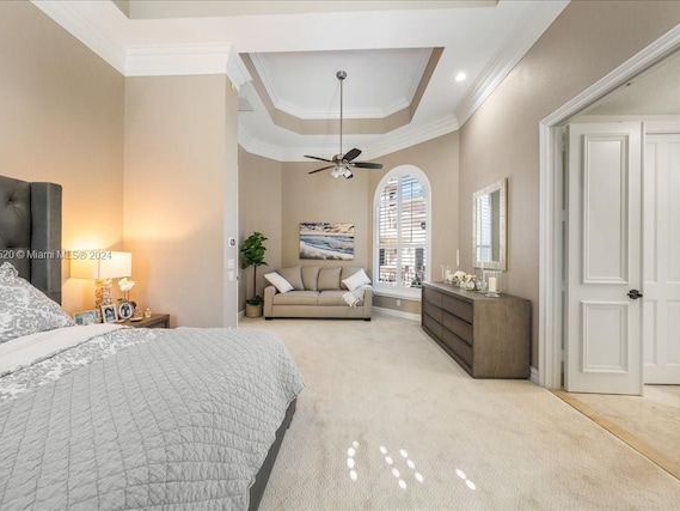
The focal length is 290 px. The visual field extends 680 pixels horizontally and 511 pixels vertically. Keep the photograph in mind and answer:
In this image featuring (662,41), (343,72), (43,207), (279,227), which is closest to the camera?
(662,41)

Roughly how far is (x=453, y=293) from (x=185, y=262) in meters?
2.90

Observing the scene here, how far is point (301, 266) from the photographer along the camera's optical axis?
6.05m

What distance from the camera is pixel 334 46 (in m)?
2.92

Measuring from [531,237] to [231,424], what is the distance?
2.86 m

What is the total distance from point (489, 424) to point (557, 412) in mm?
601

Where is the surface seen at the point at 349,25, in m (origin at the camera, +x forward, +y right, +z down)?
(2.65, 0.09, -2.13)

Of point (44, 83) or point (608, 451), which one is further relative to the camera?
point (44, 83)

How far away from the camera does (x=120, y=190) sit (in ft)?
9.35

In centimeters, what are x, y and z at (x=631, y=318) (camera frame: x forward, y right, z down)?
(235, 241, 52)

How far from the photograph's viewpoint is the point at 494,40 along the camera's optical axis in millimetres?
2843

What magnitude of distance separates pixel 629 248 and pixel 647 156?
3.30ft

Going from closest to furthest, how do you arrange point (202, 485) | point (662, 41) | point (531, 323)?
point (202, 485), point (662, 41), point (531, 323)

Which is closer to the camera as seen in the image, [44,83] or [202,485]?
[202,485]

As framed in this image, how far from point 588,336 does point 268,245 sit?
16.8ft

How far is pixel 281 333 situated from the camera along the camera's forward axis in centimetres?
429

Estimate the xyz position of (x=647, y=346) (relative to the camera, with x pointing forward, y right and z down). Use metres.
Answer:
(2.62, 2.83, 0.84)

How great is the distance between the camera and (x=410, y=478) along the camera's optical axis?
60.8 inches

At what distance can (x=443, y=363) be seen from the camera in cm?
312

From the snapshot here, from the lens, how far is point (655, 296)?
8.55 ft

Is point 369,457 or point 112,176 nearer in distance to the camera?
point 369,457

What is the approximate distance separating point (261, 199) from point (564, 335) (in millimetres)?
5184

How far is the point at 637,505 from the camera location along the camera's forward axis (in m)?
1.39
